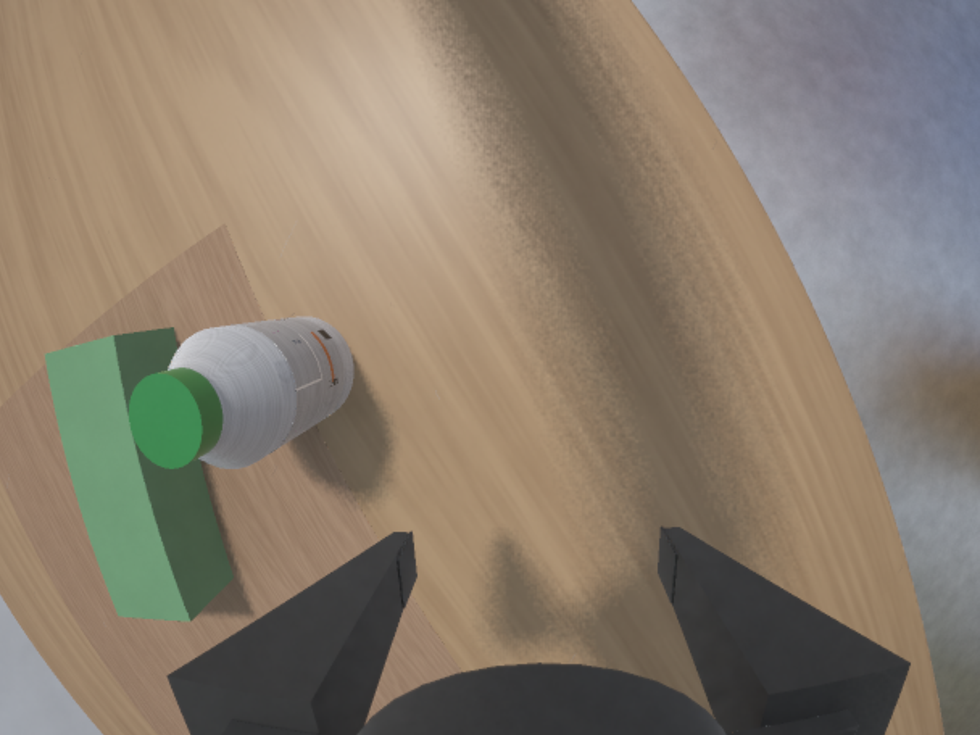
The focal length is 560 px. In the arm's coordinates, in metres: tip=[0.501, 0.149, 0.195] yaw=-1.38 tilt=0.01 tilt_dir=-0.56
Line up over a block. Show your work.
Block: at (129, 494)
Going straight down, the gripper lands at: (534, 460)
Gap right in the picture ≈ -0.197 m
Gap up in the picture ≈ -0.005 m
Picture right, in the arm's axes = (cos(yaw), sin(yaw)) = (cos(-1.38), sin(-1.38)) = (0.190, -0.982)
Picture up, in the arm's axes = (-sin(yaw), cos(yaw)) = (0.982, 0.190)
Move = gap right × picture right + gap up × picture up = -0.197 × (0.190, -0.982) + (-0.005) × (0.982, 0.190) = (-0.042, 0.193) m
Target = tip + move = (0.501, 0.149) + (-0.042, 0.193) = (0.459, 0.342) m
Distance to move = √((-0.042)² + 0.193²) = 0.198 m
Lined up before moving (within 0.02 m)? 0.198 ≥ 0.02, so no
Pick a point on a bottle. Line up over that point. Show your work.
Bottle: at (240, 392)
Going straight down, the gripper lands at: (534, 460)
Gap right in the picture ≈ -0.096 m
Gap up in the picture ≈ 0.052 m
Picture right, in the arm's axes = (cos(yaw), sin(yaw)) = (cos(-1.38), sin(-1.38)) = (0.190, -0.982)
Picture up, in the arm's axes = (-sin(yaw), cos(yaw)) = (0.982, 0.190)
Move = gap right × picture right + gap up × picture up = -0.096 × (0.190, -0.982) + 0.052 × (0.982, 0.190) = (0.033, 0.104) m
Target = tip + move = (0.501, 0.149) + (0.033, 0.104) = (0.534, 0.253) m
Distance to move = √(0.033² + 0.104²) = 0.109 m
Lined up before moving (within 0.02 m)? 0.109 ≥ 0.02, so no
